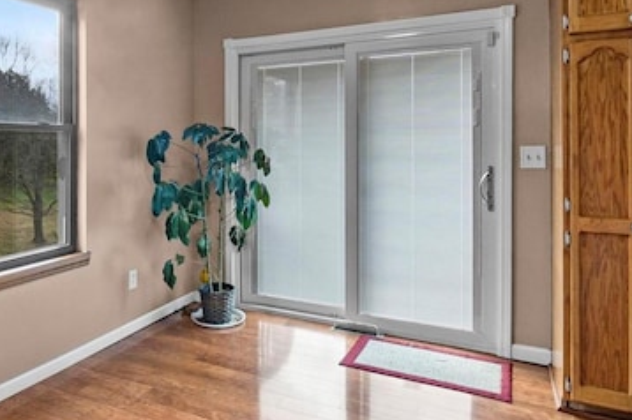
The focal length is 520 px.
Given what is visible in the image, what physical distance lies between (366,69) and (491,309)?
1.70 meters

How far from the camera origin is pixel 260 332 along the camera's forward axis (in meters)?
3.61

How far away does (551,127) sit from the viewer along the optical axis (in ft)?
10.4

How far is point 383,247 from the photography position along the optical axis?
368 centimetres

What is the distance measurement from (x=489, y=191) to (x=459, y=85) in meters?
0.68

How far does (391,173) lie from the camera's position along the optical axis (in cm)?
360

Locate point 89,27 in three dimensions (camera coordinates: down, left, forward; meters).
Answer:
(-1.09, 1.36, 2.85)

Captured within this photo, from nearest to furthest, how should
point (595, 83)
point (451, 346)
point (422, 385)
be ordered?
point (595, 83) → point (422, 385) → point (451, 346)

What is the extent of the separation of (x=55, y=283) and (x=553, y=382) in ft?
8.93

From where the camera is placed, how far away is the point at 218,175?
11.5 feet

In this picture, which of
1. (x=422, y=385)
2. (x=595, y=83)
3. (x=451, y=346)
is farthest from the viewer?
(x=451, y=346)

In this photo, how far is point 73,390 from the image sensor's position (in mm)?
2648

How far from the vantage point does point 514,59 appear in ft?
10.6

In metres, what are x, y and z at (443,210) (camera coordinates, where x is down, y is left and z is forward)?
(-0.01, -0.78, 3.52)

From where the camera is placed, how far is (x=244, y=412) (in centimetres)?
257

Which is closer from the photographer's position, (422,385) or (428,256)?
(422,385)

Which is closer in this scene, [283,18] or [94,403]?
[94,403]

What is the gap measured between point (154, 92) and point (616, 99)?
2674 mm

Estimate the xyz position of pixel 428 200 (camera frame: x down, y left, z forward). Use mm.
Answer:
(-81, -694, 3541)

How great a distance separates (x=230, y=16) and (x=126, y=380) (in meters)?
2.64

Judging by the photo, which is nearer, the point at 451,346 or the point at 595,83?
the point at 595,83

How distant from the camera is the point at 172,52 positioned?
369 centimetres

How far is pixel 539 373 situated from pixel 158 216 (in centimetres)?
249
